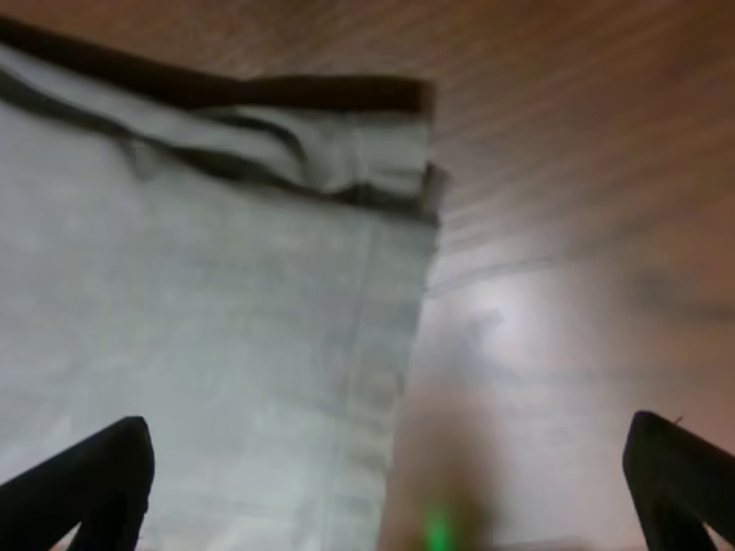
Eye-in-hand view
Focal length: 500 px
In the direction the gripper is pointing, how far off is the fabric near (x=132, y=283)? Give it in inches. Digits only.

3.8

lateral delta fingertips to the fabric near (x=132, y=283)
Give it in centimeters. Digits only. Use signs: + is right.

-9.6

